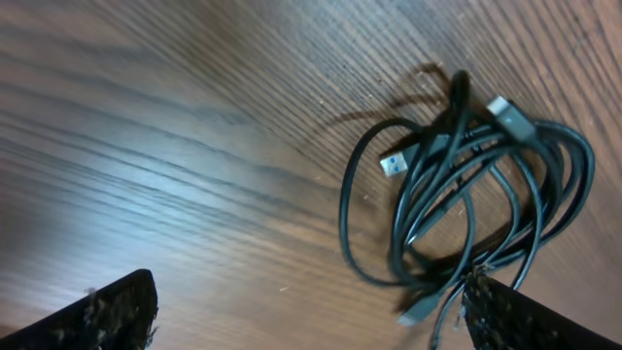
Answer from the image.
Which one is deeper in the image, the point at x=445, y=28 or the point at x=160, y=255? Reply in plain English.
The point at x=160, y=255, it's more distant.
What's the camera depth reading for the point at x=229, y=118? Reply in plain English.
Maybe 15.2 cm.
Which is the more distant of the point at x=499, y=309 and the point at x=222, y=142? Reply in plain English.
The point at x=222, y=142 is the more distant one.
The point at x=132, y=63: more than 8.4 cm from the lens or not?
Yes.
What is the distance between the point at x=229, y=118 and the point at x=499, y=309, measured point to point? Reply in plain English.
approx 12.9 cm
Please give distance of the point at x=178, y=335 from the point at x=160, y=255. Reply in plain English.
About 7.1 cm.
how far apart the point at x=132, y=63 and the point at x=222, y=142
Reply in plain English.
The distance is about 5.0 cm.
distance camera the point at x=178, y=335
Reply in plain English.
Looks like 21.4 cm.
